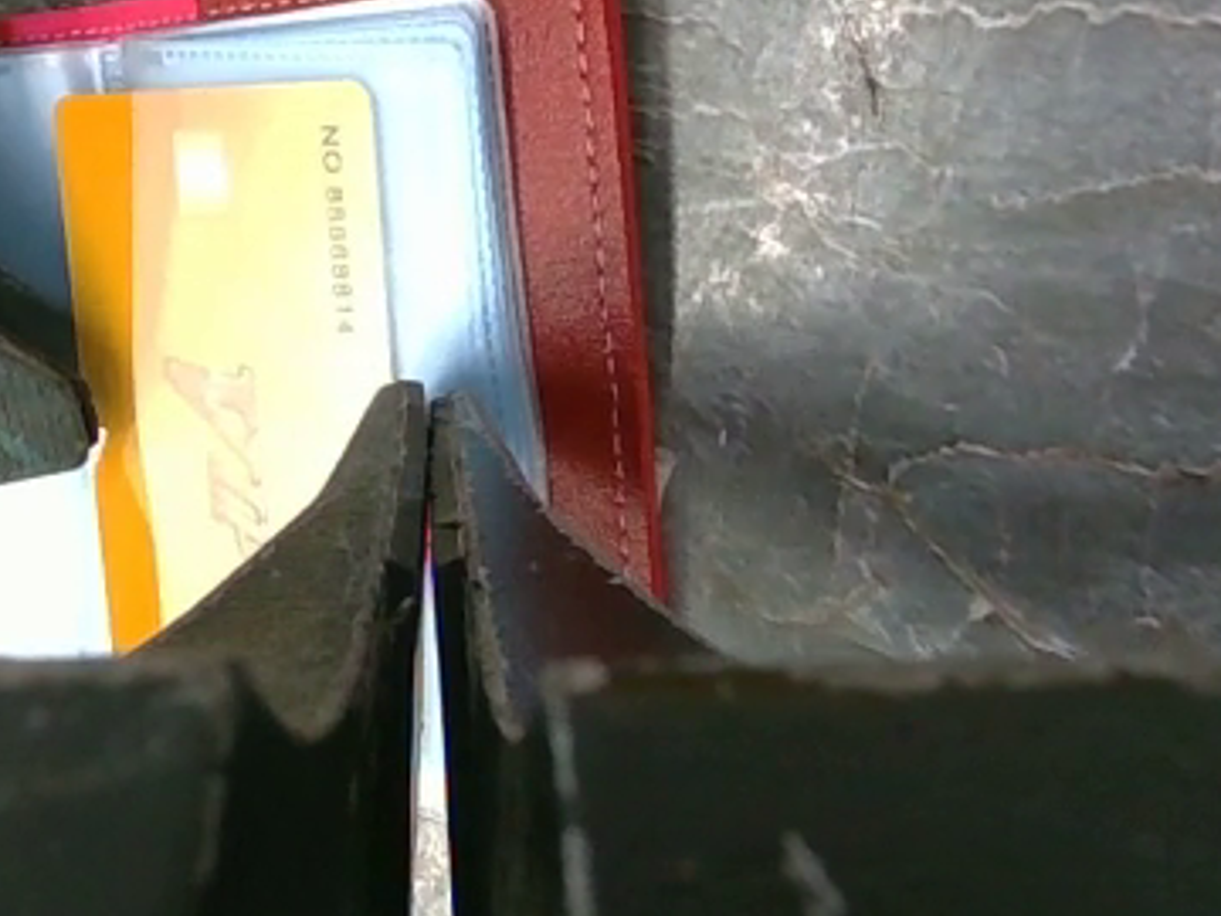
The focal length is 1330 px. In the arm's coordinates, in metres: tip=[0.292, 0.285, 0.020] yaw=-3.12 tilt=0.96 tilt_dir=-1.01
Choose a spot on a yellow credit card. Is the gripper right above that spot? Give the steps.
Yellow credit card: at (222, 208)
Spot straight below the gripper: (488, 399)
Gap right in the picture ≈ -0.031 m
Gap up in the picture ≈ 0.023 m
Picture right, in the arm's axes = (cos(yaw), sin(yaw)) = (cos(-3.12), sin(-3.12)) = (-1.000, -0.022)
Picture up, in the arm's axes = (-sin(yaw), cos(yaw)) = (0.022, -1.000)
Move = gap right × picture right + gap up × picture up = -0.031 × (-1.000, -0.022) + 0.023 × (0.022, -1.000) = (0.032, -0.022) m
Target = tip + move = (0.292, 0.285) + (0.032, -0.022) = (0.324, 0.263) m
Distance to move = √(0.032² + (-0.022)²) = 0.039 m
Lined up (within 0.02 m)? 0.039 ≥ 0.02, so no
